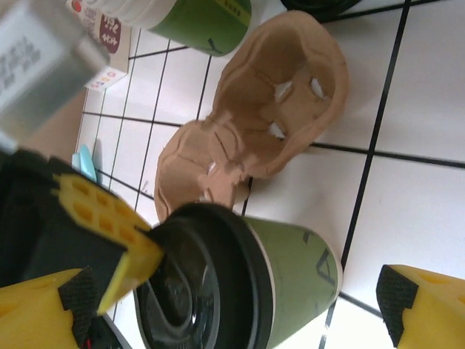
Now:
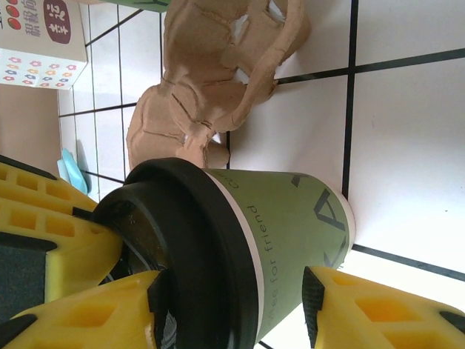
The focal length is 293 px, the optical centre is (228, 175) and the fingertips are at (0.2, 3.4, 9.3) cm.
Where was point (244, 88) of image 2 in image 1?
[278, 143]
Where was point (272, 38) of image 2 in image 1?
[310, 108]
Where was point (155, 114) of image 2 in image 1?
[192, 143]
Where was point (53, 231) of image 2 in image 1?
[124, 237]
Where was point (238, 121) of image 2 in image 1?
[272, 173]
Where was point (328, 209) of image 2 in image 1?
[326, 267]
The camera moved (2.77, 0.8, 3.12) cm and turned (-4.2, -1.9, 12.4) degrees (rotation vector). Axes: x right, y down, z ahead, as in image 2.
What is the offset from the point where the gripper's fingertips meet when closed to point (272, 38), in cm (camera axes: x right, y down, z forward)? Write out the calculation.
Same point in image 1: (310, 108)
Lens distortion: small
With the camera's turn undone = (310, 108) rotated by (4.2, 1.9, -12.4) degrees = (303, 67)
Shift in x = 303 − 272 = 31 px
Pixels from centre = 303 − 228 = 75 px
Depth = (focal length × move right − pixels from centre × move ahead) ÷ shift = (293 × 2.77 − 75 × 3.12) ÷ 31 = (811.61 − 234) ÷ 31 = 577.61 ÷ 31 = 18.6 cm
Right of the camera = (x − centre x) × depth ÷ focal length = (272 − 228) × 18.6 ÷ 293 = 2.8 cm
Down from the camera = (y − centre y) × depth ÷ focal length = (38 − 175) × 18.6 ÷ 293 = -8.7 cm
Offset = (right, down, depth) − fingertips = (2.8, -8.7, 18.6) − (0.2, 3.4, 9.3) = (2.6, -12.1, 9.3) cm
If I closed now, would that point be between the fingertips? no
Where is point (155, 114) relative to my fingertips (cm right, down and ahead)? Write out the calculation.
Same point in image 1: (192, 143)
Lens distortion: small
With the camera's turn undone = (192, 143) rotated by (4.2, 1.9, -12.4) degrees = (193, 129)
Shift in x = 193 − 155 = 38 px
Pixels from centre = 193 − 228 = -35 px
Depth = (focal length × move right − pixels from centre × move ahead) ÷ shift = (293 × 2.77 − (-35) × 3.12) ÷ 38 = (811.61 − (-109.2)) ÷ 38 = 920.81 ÷ 38 = 24.2 cm
Right of the camera = (x − centre x) × depth ÷ focal length = (155 − 228) × 24.2 ÷ 293 = -6.0 cm
Down from the camera = (y − centre y) × depth ÷ focal length = (114 − 175) × 24.2 ÷ 293 = -5.0 cm
Offset = (right, down, depth) − fingertips = (-6.0, -5.0, 24.2) − (0.2, 3.4, 9.3) = (-6.2, -8.4, 14.9) cm
If I closed now, would that point be between the fingertips? no
